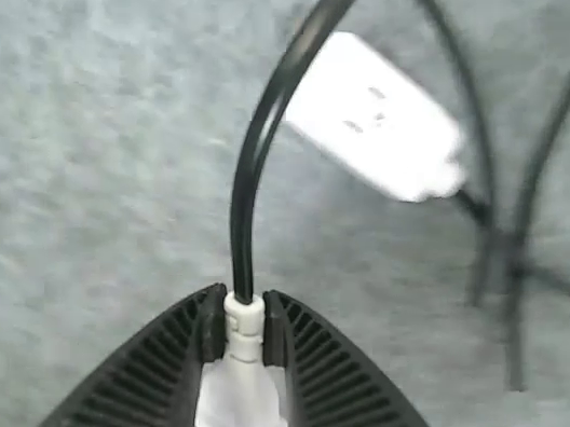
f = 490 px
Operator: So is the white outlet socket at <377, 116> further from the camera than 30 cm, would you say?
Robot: no
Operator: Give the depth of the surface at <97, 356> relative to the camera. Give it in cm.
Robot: 16.7 cm, roughly.
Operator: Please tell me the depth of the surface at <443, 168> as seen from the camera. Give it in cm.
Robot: Maybe 15.3 cm.
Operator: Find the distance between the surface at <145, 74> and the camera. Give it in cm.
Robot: That's 15.4 cm.
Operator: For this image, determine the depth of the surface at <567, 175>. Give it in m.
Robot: I'd estimate 0.178 m.
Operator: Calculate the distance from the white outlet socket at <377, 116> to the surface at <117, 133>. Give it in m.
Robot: Just about 0.082 m.
